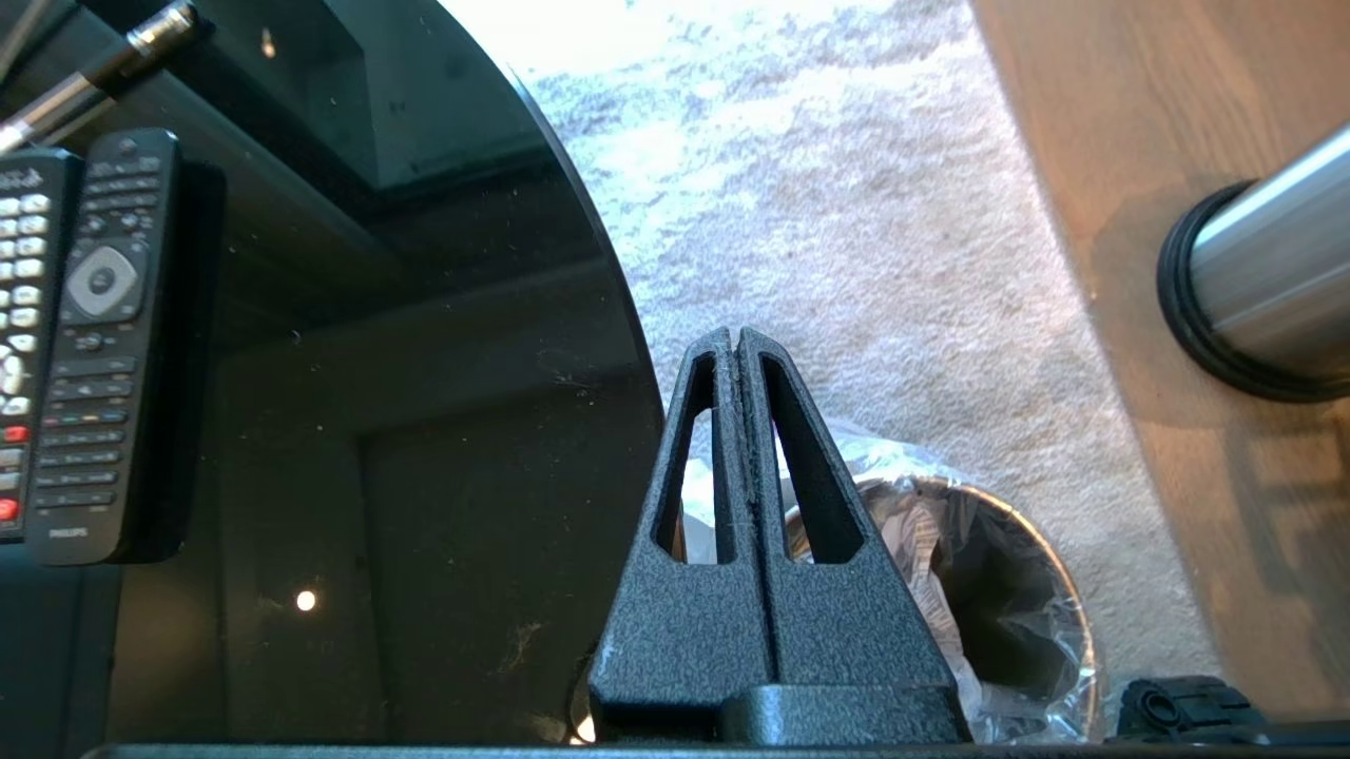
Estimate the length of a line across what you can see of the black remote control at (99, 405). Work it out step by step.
Actual span: about 20.5 cm
Endpoints: (73, 564), (147, 129)
Span in the image = sqrt((147 - 73)^2 + (564 - 129)^2) = 441 px
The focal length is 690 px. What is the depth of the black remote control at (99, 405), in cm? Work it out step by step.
Depth = focal length * actual span / span in the image = 690 * 20.5 / 441 = 32.1 cm
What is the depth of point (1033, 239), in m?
0.725
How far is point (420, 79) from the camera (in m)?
0.342
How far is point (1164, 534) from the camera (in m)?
0.645
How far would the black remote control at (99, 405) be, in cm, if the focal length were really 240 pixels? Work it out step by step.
Depth = focal length * actual span / span in the image = 240 * 20.5 / 441 = 11.2 cm
